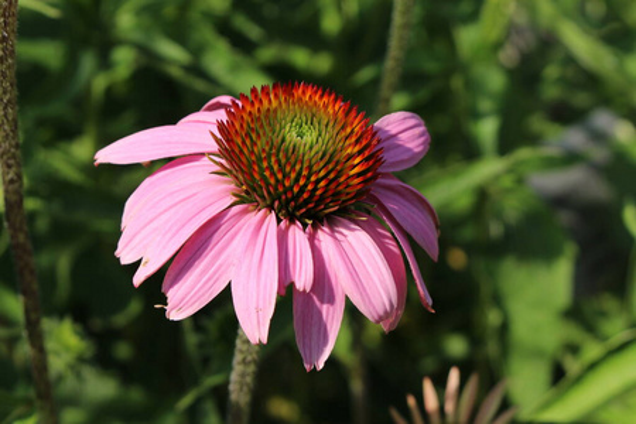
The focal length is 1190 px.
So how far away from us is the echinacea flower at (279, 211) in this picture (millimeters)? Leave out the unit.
260
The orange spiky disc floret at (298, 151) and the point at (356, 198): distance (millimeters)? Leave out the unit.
17
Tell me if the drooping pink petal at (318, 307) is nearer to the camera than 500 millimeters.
Yes.
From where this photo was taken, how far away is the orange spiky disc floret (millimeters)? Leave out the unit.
266
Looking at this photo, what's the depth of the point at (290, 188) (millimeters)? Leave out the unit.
260
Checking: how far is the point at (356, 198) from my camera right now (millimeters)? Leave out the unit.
263
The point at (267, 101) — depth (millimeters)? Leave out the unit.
275
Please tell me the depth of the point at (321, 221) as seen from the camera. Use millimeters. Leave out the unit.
264
